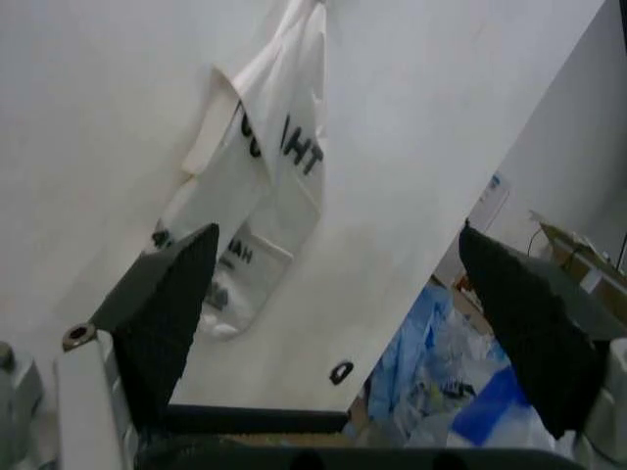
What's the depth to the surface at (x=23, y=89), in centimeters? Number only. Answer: 28.5
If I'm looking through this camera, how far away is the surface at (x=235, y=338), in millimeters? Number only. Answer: 528
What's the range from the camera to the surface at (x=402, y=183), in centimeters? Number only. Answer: 55.8
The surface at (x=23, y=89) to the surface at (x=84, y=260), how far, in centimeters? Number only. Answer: 14.9
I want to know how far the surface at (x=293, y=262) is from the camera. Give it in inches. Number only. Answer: 20.3
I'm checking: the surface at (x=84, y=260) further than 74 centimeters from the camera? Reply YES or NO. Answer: NO
